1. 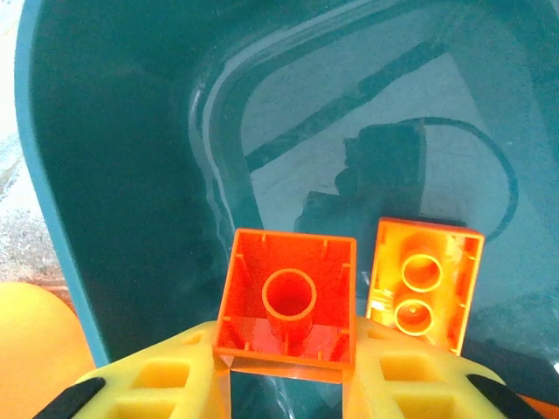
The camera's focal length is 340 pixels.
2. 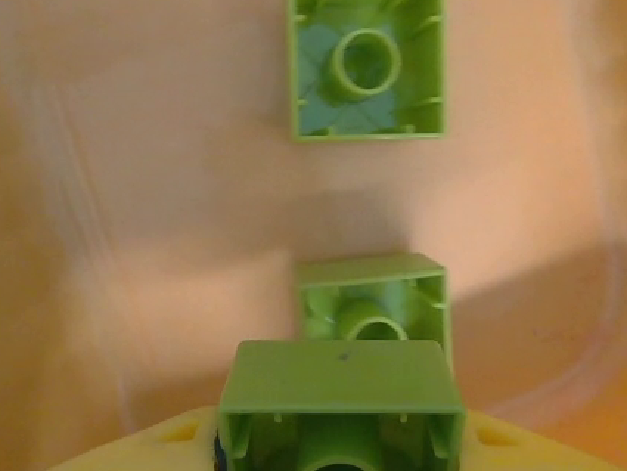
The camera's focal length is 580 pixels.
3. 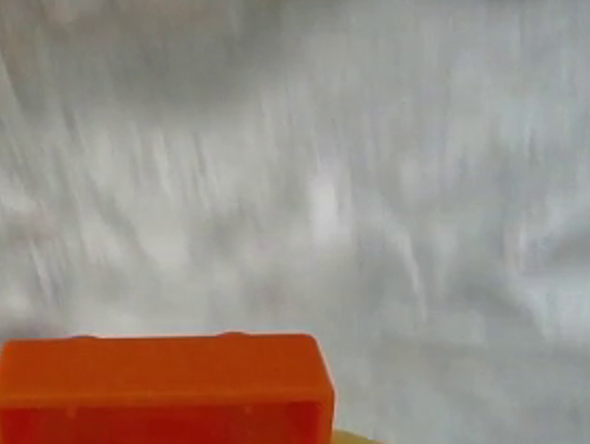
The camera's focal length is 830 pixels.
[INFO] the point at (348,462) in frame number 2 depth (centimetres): 8
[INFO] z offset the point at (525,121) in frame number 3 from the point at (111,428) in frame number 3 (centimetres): 15
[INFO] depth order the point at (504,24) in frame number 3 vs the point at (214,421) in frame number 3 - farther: point at (504,24) in frame number 3
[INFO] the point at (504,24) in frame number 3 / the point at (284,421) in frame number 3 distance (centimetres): 17
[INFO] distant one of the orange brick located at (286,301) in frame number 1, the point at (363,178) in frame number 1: point at (363,178) in frame number 1
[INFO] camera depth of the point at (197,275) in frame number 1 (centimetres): 12
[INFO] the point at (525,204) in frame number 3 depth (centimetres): 23
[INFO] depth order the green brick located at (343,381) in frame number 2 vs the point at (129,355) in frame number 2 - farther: point at (129,355) in frame number 2
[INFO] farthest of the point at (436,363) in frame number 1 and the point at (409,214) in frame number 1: point at (409,214) in frame number 1
